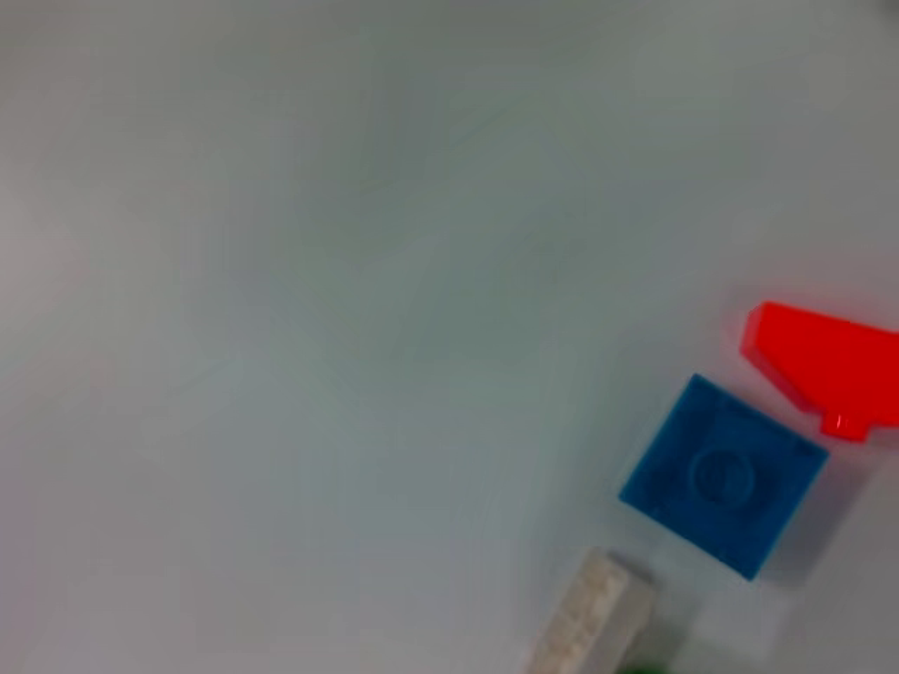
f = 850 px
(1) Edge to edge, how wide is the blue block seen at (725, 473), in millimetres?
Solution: Around 32 millimetres
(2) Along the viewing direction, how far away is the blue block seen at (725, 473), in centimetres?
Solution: Around 18.4 centimetres
